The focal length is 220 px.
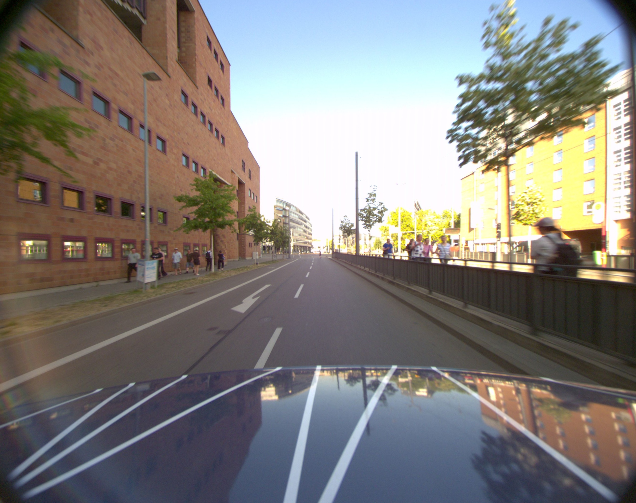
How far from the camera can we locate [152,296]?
8.73 metres

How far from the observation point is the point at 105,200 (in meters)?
10.0

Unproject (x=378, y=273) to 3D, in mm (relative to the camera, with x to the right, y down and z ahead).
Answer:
(2892, 948, 10876)

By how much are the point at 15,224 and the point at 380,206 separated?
54.6 feet

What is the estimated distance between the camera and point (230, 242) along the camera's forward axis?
3220 cm

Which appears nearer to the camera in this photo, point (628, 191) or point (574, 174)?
point (628, 191)

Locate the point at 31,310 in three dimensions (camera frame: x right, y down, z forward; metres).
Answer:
(-8.23, 1.61, 6.39)

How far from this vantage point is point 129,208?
11.4 metres

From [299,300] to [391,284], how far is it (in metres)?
3.58

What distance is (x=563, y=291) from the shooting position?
2697 mm

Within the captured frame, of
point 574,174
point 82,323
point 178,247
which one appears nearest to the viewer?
point 82,323

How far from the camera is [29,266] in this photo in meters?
7.45

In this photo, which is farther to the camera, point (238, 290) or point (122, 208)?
point (122, 208)

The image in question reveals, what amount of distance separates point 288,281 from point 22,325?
30.1 ft

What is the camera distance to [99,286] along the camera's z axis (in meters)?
9.82

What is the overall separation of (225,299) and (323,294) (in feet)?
12.0

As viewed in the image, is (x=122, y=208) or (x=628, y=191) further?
(x=628, y=191)

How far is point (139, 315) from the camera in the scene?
6.49 m

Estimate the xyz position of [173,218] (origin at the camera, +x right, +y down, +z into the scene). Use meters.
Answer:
(-9.52, -2.31, 14.64)

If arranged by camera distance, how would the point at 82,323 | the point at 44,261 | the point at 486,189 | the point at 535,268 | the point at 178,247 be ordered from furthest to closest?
the point at 486,189 → the point at 178,247 → the point at 44,261 → the point at 82,323 → the point at 535,268

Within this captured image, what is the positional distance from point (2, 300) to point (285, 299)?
8.59 metres

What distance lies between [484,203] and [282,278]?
52245 millimetres

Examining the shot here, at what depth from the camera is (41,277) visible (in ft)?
25.4
